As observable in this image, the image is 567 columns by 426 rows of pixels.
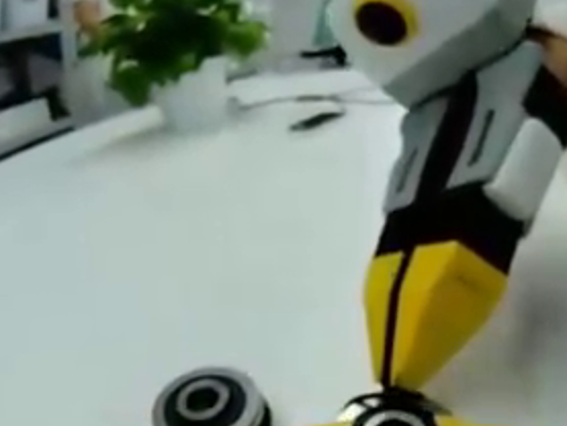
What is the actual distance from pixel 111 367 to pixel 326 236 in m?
0.17

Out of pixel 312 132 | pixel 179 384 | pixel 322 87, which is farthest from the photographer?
pixel 322 87

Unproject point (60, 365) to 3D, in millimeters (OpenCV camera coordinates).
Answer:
(-124, 77, 202)

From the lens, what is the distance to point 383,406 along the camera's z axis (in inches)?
4.98

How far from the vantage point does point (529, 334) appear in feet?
0.55

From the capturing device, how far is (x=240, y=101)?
1.05 meters

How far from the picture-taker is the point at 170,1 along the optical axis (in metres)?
0.70

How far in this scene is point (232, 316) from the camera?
226 millimetres

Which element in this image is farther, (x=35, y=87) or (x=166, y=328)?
(x=35, y=87)

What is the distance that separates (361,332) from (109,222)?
0.28 m

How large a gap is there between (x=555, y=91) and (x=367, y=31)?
8.0cm

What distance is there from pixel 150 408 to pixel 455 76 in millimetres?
193

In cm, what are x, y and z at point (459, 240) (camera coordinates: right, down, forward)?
(5.2, 0.8, 12.1)

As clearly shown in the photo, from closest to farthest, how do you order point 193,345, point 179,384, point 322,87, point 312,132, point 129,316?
point 179,384 → point 193,345 → point 129,316 → point 312,132 → point 322,87

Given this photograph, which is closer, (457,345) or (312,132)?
(457,345)

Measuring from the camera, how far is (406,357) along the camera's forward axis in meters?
0.12

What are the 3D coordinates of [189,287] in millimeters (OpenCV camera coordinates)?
(-58, 44, 259)

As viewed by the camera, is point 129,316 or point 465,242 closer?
point 465,242

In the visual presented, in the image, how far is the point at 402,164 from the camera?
18.5 centimetres

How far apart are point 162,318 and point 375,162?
28.8 cm

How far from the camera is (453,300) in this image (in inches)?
4.70

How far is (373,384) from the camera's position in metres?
0.16
